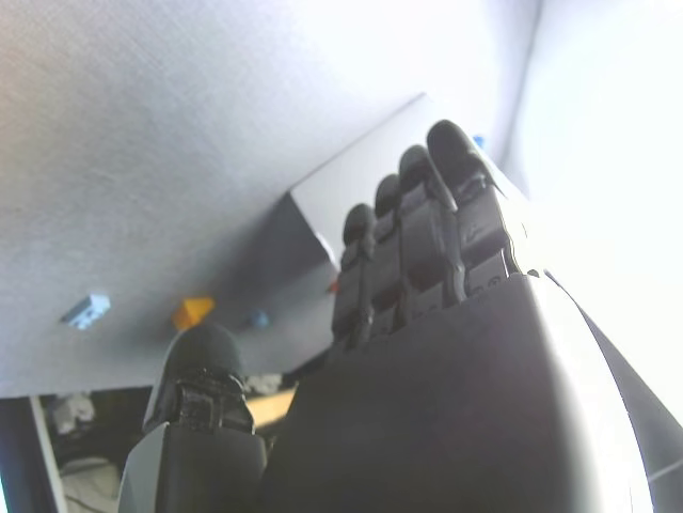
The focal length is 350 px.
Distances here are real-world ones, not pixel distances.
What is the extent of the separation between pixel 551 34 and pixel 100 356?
52.3cm

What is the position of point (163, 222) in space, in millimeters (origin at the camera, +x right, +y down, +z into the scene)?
(-147, -37, 257)

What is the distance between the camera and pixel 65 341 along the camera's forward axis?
1.016ft

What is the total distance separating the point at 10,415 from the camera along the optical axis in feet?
1.68

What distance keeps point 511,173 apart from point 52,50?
0.49 metres

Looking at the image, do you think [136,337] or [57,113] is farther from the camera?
[136,337]

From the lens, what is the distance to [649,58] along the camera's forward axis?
0.783 ft

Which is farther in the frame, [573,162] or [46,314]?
[573,162]

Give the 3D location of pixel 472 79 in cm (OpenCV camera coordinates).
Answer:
(9.5, -17.2, 31.2)

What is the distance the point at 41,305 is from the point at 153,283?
0.254ft

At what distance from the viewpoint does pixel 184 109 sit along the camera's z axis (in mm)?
195

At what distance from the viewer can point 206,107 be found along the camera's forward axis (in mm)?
201

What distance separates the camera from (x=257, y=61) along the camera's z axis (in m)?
0.20

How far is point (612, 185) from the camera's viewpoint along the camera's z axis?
35.1 cm

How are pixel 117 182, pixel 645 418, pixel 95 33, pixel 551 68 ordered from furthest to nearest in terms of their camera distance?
pixel 645 418, pixel 551 68, pixel 117 182, pixel 95 33

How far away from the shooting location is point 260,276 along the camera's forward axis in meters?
0.40

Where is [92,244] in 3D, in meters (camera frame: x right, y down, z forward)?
(-0.186, -0.020, 0.238)

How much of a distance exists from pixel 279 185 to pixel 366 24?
13.2cm

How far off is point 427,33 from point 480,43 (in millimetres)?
64

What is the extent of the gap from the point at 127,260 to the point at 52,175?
0.10 metres

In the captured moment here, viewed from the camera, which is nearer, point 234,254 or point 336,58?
point 336,58

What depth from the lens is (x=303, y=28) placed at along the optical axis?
193 millimetres

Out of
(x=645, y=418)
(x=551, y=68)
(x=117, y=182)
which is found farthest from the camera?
(x=645, y=418)
